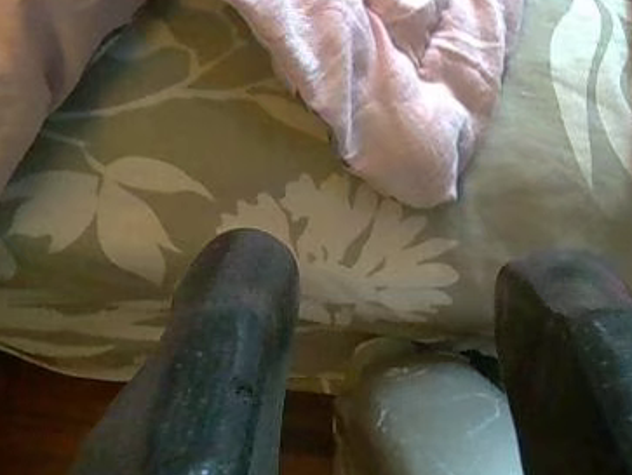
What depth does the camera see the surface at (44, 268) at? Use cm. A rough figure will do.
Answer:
30 centimeters
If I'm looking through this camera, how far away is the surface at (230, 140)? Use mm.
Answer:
278 millimeters
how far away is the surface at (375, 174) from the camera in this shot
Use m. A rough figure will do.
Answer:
0.25 meters
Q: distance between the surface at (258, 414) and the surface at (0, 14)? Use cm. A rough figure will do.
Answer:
21 centimeters
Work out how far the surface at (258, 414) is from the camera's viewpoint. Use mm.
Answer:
64 millimeters
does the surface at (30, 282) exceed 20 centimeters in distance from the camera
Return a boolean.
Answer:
true
